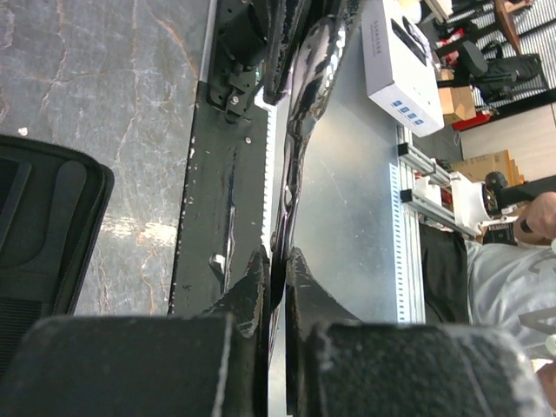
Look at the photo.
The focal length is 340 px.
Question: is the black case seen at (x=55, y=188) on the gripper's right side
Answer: No.

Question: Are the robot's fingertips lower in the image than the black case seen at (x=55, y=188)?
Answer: Yes.

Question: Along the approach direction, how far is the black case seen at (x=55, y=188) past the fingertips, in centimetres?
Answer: About 10.3 cm.

